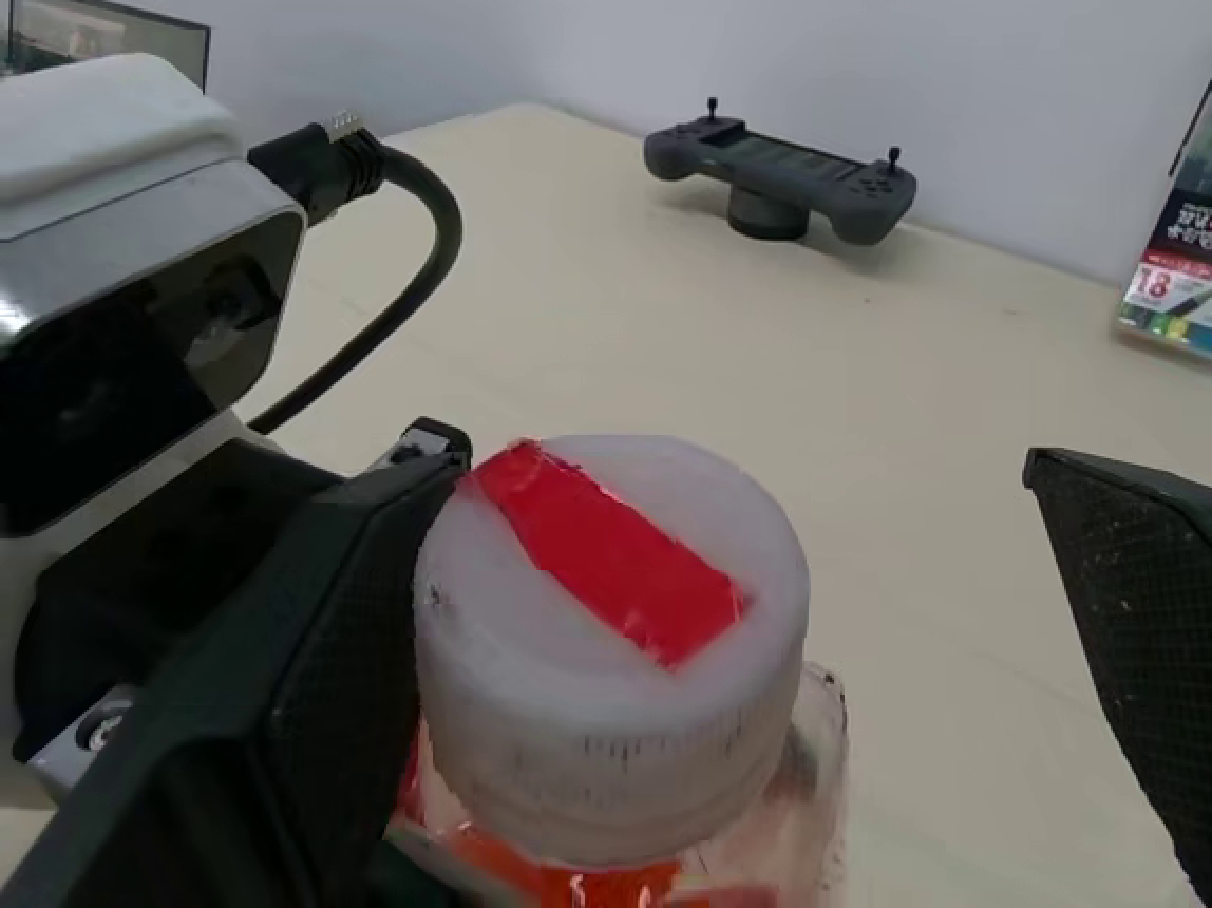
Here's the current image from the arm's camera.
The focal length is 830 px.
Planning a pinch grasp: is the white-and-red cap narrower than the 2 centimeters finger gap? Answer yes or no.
No
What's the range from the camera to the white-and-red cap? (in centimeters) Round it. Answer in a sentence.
The white-and-red cap sits about 8 centimeters away.
